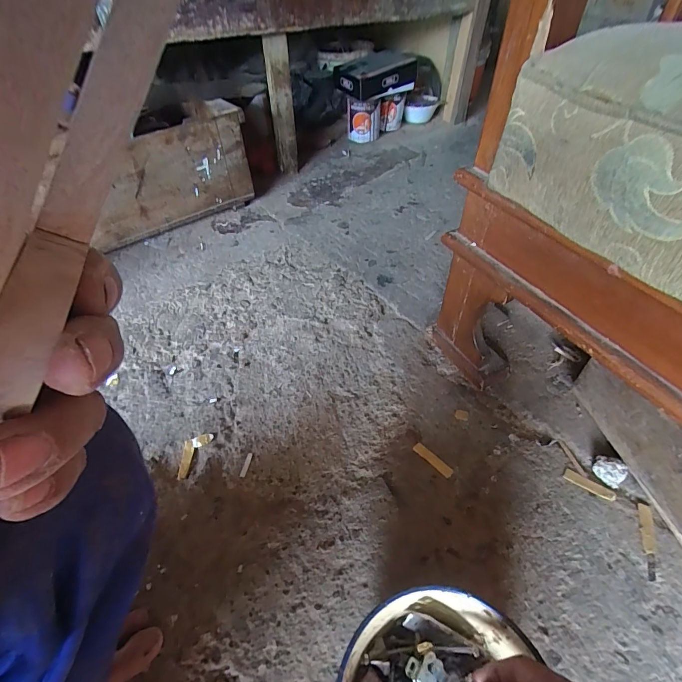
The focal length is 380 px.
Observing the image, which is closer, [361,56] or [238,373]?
[238,373]

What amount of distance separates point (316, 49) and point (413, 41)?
12.66 inches

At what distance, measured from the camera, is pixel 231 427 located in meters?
0.575

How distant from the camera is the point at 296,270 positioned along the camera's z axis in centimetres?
81.5

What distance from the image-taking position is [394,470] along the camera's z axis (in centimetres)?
51.9

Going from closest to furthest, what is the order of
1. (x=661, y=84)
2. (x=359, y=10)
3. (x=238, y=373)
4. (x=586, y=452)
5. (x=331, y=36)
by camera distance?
(x=661, y=84) → (x=586, y=452) → (x=238, y=373) → (x=359, y=10) → (x=331, y=36)

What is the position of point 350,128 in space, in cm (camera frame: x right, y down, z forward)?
(3.2, -69.8, 123.6)

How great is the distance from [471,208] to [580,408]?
340mm

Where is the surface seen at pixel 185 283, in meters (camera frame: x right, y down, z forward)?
(-0.326, -0.120, 0.790)

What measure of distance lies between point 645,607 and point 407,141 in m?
1.286

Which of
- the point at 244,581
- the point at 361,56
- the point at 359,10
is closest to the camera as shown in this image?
the point at 244,581

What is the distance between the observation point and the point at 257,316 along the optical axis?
0.734 m

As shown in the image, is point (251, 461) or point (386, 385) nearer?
point (251, 461)

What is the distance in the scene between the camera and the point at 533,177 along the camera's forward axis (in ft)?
1.164

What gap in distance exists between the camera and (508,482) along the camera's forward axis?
1.652 feet

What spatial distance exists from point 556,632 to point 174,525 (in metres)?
0.455

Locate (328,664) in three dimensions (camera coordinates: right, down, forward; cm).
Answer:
(-1.3, 33.1, 38.5)

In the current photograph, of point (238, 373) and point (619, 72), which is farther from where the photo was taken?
point (238, 373)

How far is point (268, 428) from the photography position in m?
0.575

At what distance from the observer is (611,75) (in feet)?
0.962

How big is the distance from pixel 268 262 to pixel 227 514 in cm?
52.8

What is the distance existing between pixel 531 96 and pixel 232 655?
2.041ft

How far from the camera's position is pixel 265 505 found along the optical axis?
0.496 m
